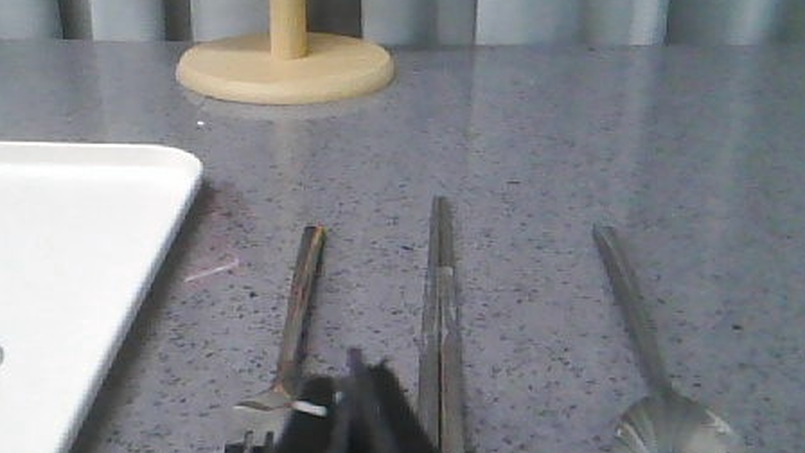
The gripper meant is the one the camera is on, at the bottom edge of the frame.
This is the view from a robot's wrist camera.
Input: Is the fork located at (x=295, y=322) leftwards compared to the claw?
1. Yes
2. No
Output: 1
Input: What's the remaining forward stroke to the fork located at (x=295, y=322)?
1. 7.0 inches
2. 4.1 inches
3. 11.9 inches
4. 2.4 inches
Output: 1
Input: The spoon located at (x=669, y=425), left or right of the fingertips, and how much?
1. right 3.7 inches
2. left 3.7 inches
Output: 1
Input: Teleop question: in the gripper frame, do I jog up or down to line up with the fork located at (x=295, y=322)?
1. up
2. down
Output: 2
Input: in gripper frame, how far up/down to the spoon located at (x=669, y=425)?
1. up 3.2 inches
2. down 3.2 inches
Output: 2
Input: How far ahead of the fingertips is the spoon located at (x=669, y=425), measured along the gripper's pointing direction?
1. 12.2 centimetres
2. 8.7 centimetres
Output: 1
